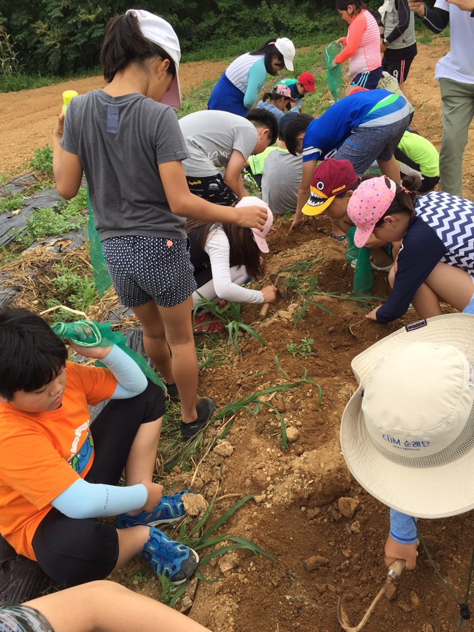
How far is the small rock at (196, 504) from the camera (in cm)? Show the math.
Endpoints: (183, 504), (208, 504)
Real size ≈ 9.3 cm
Size in pixels = 208 − 183 = 25 px
Focal length ≈ 520 px
Distance from the camera = focal length × real size ÷ size in pixels = 520 × 9.3 ÷ 25 = 193.4 cm
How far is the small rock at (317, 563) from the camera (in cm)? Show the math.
Endpoints: (305, 569), (327, 559)
Real size ≈ 8.1 cm
Size in pixels = √((327 − 305)² + (569 − 559)²) = 24 px
Distance from the camera = focal length × real size ÷ size in pixels = 520 × 8.1 ÷ 24 = 175.5 cm
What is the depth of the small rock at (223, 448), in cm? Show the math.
Endpoints: (216, 443), (232, 454)
Real size ≈ 7.9 cm
Size in pixels = √((232 − 216)² + (454 − 443)²) = 19 px
Distance from the camera = focal length × real size ÷ size in pixels = 520 × 7.9 ÷ 19 = 216.2 cm
